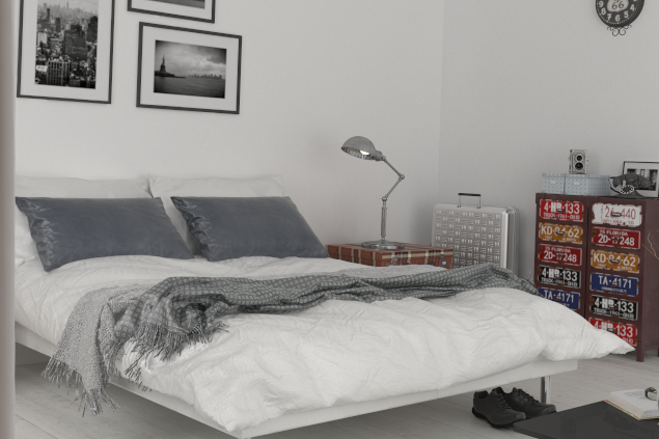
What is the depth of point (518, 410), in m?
3.904
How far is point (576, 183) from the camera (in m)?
5.736
